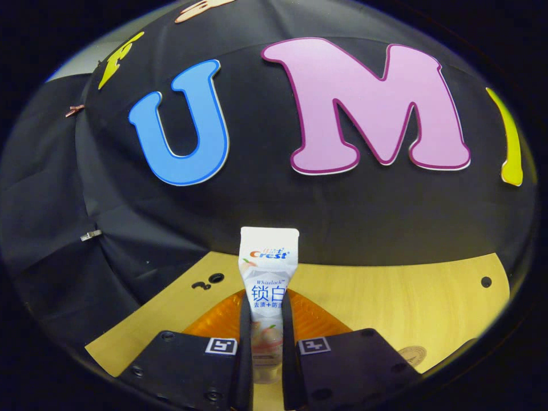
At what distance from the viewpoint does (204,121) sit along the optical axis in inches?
12.20

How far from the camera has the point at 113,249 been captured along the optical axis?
0.546 m

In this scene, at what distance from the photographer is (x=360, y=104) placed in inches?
9.08

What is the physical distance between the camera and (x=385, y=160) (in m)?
0.269

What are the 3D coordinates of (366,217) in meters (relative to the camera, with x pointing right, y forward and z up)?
(0.196, 0.351, -0.028)

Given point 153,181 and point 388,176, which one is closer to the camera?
point 388,176

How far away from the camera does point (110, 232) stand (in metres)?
0.527

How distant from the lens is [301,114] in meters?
0.270

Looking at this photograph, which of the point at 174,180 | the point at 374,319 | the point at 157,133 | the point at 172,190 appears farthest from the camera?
the point at 172,190

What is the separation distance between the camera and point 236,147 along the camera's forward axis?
337mm

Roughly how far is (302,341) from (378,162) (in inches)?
12.42

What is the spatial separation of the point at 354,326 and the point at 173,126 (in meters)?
0.637

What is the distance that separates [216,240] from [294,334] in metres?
0.548

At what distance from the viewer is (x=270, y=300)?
0.108m

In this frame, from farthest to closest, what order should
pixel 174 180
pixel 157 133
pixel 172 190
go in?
pixel 172 190 > pixel 174 180 > pixel 157 133

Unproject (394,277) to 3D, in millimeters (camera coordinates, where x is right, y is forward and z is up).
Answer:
(334, 381, -216)

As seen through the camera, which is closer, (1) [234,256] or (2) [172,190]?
(2) [172,190]

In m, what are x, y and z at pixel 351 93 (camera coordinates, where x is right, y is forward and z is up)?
(0.131, 0.225, 0.206)

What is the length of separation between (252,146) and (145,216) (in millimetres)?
532

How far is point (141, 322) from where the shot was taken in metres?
0.319

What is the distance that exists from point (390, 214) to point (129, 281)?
1.048 m

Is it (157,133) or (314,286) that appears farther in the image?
(314,286)

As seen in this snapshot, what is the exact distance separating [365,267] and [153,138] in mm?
685
